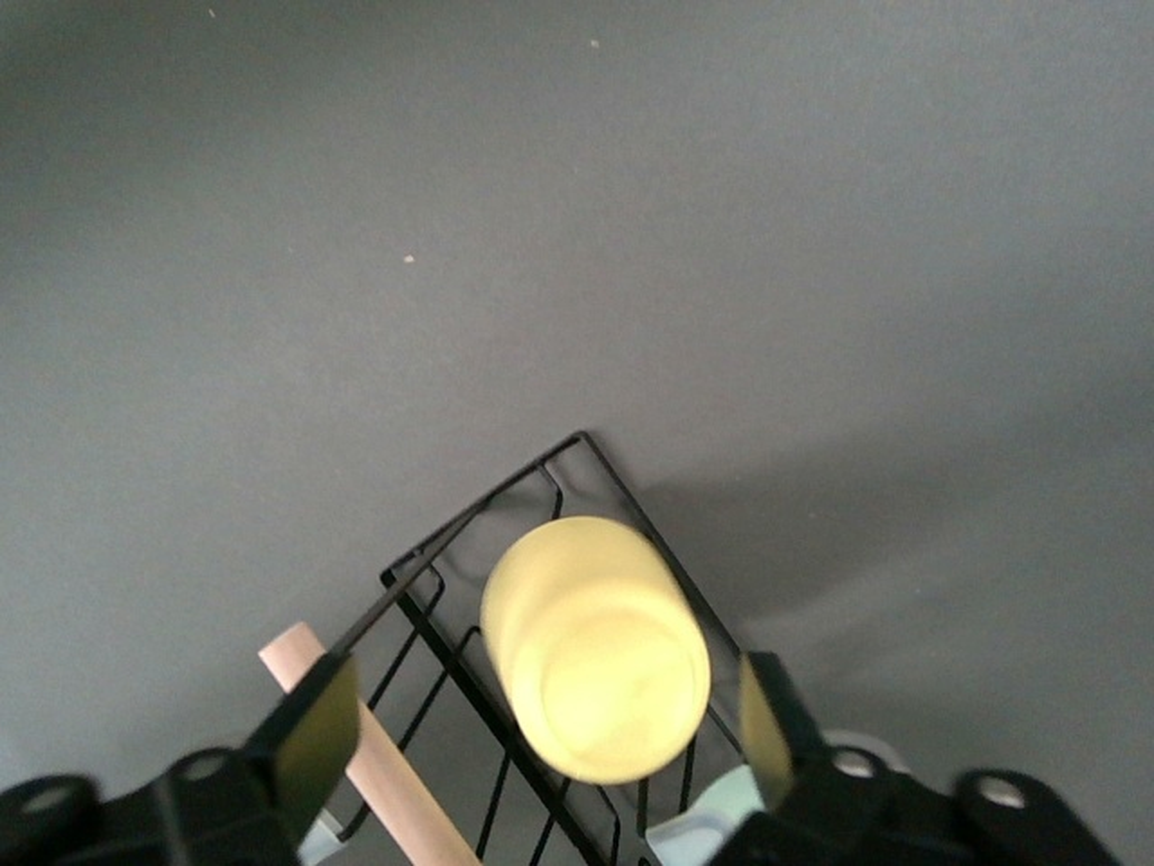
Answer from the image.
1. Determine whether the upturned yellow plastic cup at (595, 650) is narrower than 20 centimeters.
Yes
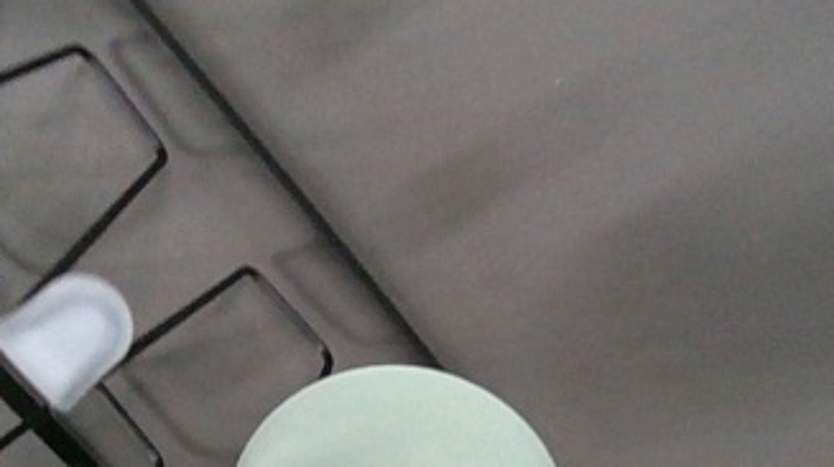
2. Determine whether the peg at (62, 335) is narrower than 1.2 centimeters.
No
